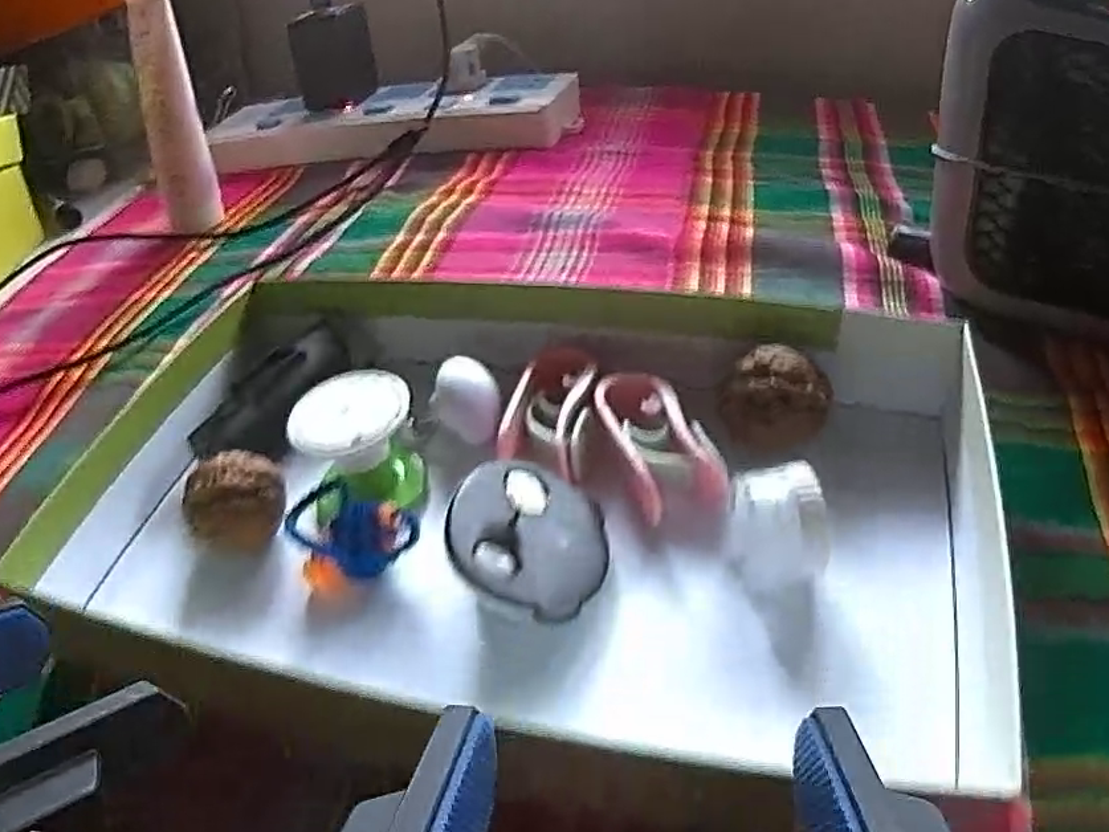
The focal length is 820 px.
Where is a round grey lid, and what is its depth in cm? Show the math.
Position in the image: (528, 537)
Endpoints: (449, 499), (606, 578)
Size in pixels = √((606 - 449)² + (578 - 499)²) = 176 px
Actual size ≈ 4.2 cm
Distance = focal length × actual size / size in pixels = 820 × 4.2 / 176 = 19.6 cm
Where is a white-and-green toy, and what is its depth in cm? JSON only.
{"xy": [359, 444], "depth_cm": 19.7}
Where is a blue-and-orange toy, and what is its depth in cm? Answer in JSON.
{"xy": [353, 543], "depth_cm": 19.5}
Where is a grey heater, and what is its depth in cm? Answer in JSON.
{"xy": [1095, 153], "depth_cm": 22.0}
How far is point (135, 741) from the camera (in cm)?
11.0
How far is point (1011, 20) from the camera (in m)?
0.207
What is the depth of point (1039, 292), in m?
0.261
